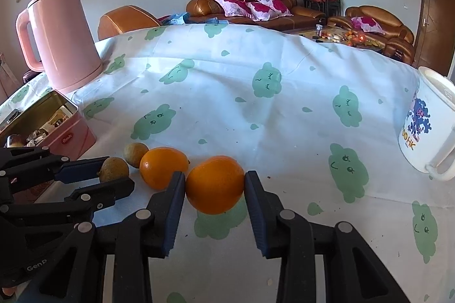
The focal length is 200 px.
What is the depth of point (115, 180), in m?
0.136
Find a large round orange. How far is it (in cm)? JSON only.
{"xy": [215, 183], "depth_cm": 10.9}
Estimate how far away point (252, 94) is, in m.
0.255
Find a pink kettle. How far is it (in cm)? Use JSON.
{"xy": [71, 63], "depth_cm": 31.5}
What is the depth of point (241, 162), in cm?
17.6
